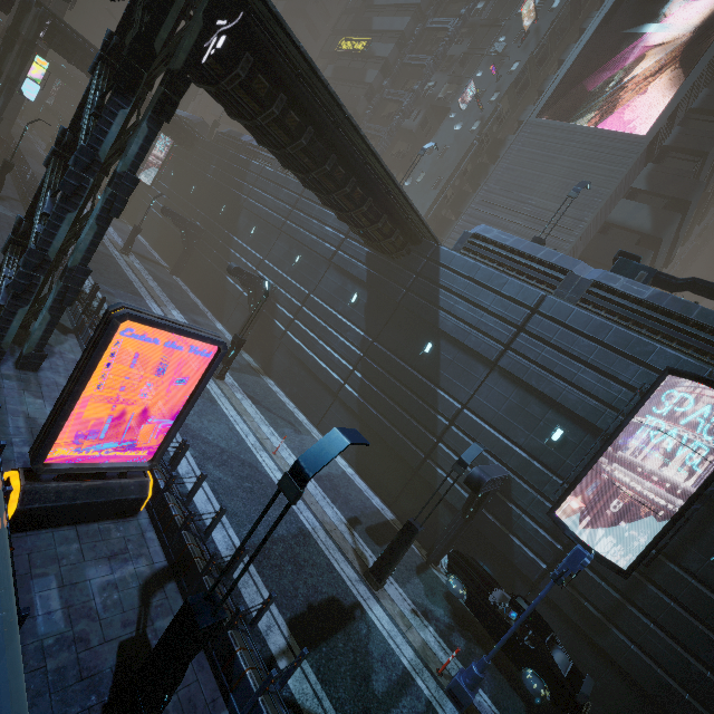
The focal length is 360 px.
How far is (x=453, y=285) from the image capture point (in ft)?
57.3

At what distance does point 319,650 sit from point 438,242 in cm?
1710

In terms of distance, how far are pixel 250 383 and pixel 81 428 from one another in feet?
34.1

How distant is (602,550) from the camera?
12258 mm

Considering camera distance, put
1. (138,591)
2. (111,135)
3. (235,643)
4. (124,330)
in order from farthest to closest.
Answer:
(124,330) → (111,135) → (138,591) → (235,643)

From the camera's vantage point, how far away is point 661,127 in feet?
79.8

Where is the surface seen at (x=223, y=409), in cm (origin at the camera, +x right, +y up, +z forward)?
(-590, -235, 1580)

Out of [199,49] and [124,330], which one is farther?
[124,330]

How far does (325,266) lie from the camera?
22.7 metres

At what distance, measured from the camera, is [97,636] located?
6215 millimetres

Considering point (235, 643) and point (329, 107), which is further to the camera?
point (329, 107)

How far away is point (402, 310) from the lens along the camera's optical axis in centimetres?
1894

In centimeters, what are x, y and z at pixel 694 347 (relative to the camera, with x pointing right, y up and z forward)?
(1193, 34, 1262)

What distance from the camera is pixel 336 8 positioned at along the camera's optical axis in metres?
55.4

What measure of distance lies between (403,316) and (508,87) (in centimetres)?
2892

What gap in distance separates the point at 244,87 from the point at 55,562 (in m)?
12.6

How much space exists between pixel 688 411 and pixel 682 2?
56055 millimetres

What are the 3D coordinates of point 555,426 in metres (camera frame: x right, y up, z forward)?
(7.78, -2.74, 14.02)

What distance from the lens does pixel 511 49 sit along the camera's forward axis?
110ft

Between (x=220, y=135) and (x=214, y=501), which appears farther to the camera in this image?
(x=220, y=135)

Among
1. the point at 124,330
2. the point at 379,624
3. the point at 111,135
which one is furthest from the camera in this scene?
the point at 124,330

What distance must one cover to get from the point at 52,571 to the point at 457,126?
41.4m

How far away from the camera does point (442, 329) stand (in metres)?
17.2
